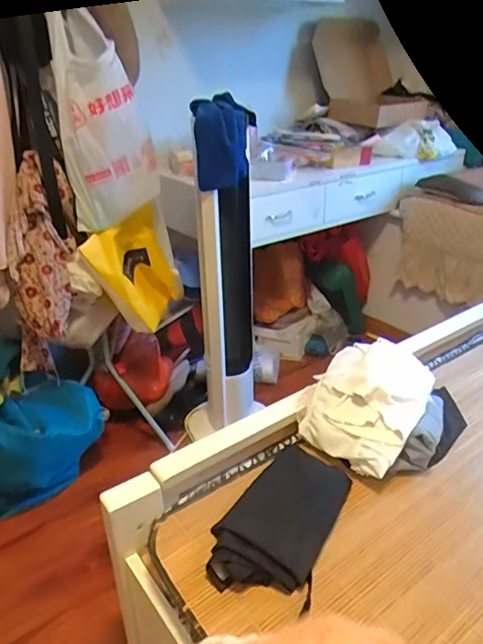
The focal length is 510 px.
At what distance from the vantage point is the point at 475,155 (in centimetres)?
231.6

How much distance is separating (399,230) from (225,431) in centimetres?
140.2

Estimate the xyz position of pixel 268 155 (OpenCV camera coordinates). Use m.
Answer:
(0.090, -0.560, 1.710)

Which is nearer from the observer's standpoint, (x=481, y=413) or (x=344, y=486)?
(x=344, y=486)

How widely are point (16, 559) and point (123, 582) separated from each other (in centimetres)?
62.9

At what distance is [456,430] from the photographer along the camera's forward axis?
1.10m

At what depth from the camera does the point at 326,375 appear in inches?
44.02

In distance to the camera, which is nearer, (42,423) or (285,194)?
(42,423)

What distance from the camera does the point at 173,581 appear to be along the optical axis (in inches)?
31.82

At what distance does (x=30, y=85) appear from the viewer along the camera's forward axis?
1.27 meters

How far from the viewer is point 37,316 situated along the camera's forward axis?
1.31 meters

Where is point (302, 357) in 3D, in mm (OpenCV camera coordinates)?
(270, 157, 2268)

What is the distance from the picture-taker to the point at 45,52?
4.050 feet

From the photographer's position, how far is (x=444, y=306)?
80.50 inches

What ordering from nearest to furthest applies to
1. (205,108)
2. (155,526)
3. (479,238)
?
(155,526), (205,108), (479,238)

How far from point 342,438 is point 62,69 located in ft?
3.33

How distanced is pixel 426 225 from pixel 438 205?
8.7 centimetres

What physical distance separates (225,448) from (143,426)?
0.88 m

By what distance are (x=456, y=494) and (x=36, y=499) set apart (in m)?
1.14

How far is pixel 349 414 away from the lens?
1.02m

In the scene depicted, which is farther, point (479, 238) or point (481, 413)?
point (479, 238)

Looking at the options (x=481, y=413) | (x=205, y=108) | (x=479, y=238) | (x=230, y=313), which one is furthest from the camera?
(x=479, y=238)

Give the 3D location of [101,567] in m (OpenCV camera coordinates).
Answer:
(-0.374, 0.658, 1.367)
